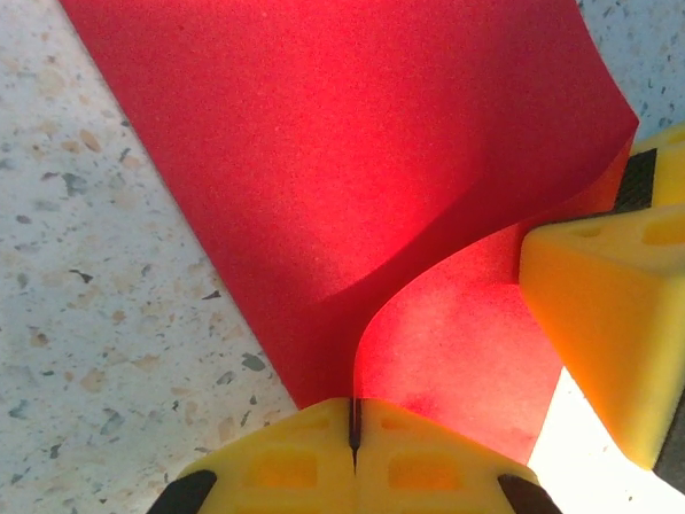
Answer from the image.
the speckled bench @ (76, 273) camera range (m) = 0.075
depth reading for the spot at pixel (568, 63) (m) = 0.100
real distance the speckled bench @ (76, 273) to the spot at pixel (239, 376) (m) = 0.035
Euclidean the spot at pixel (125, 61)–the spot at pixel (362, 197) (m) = 0.047
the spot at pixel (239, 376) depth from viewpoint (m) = 0.089
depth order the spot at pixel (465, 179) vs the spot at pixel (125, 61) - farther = spot at pixel (465, 179)
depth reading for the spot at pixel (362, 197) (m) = 0.089
